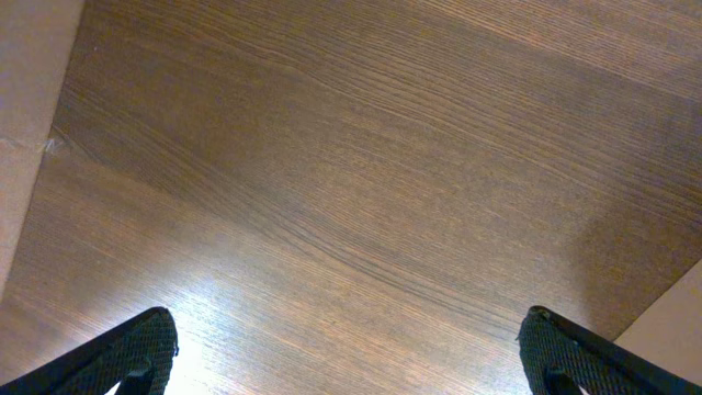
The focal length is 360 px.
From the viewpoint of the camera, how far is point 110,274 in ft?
1.37

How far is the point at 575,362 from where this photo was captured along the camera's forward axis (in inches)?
2.88

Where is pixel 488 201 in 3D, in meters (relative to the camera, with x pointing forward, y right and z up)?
(0.349, 0.133, -0.003)

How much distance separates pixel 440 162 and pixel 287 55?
7.55 inches

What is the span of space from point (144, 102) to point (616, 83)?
0.48m

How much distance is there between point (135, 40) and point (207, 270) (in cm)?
27.0

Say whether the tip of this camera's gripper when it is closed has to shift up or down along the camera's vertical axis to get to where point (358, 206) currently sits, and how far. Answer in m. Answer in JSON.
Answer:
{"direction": "up", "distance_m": 0.025}

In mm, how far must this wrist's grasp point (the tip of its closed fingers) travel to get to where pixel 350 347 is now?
311

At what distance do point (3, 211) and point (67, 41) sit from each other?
22.3 centimetres

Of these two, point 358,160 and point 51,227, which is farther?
point 51,227

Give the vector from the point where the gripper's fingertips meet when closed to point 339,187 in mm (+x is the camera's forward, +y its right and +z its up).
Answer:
(275, -13, 45)

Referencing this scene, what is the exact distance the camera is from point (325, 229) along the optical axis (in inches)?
14.77

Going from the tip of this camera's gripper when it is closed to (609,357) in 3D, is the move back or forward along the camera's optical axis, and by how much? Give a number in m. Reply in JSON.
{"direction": "back", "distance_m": 0.029}

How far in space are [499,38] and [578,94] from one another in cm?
9.1

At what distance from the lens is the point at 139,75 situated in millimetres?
395

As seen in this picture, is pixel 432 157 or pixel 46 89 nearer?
pixel 432 157

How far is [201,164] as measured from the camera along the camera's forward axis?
391 mm

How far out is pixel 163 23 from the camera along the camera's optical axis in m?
0.39

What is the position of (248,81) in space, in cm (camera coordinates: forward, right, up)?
(37.7, -11.0, 12.4)

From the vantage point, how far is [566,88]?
33.2 centimetres

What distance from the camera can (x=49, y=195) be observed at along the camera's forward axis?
1.388 ft

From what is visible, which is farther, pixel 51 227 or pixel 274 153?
pixel 51 227

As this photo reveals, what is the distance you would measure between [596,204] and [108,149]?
0.52m

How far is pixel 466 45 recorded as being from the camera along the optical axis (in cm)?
34.2

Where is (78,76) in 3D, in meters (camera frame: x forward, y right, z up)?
(0.407, -0.317, 0.141)
